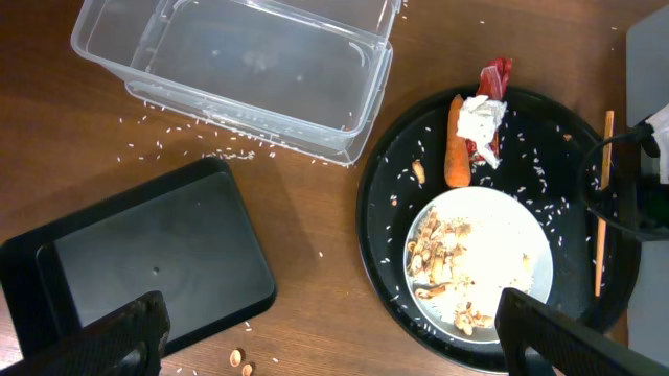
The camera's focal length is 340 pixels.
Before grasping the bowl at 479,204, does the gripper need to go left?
No
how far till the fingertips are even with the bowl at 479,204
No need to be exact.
The bowl at 479,204 is 31 centimeters ahead.
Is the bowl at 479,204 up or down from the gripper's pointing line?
You'd move down.
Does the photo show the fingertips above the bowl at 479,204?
No.
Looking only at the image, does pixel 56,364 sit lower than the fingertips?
Yes.
